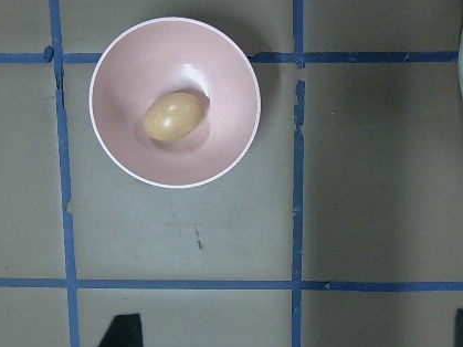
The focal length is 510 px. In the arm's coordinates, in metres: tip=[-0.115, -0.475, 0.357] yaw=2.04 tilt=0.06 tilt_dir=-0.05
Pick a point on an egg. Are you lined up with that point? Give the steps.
Egg: pixel (174, 115)
Where the gripper would land: (277, 144)
Gap right in the image ≈ -0.096 m
Gap up in the image ≈ 0.034 m
Image right, in the arm's axes = (cos(yaw), sin(yaw)) = (cos(2.04), sin(2.04)) = (-0.452, 0.892)
Image up, in the arm's axes = (-sin(yaw), cos(yaw)) = (-0.892, -0.452)
Move = gap right × image right + gap up × image up = -0.096 × (-0.452, 0.892) + 0.034 × (-0.892, -0.452) = (0.013, -0.101) m
Goal = tip + move = (-0.115, -0.475) + (0.013, -0.101) = (-0.102, -0.576) m
Length of the move = √(0.013² + (-0.101)²) = 0.102 m
Lined up (within 0.02 m)? 0.102 ≥ 0.02, so no
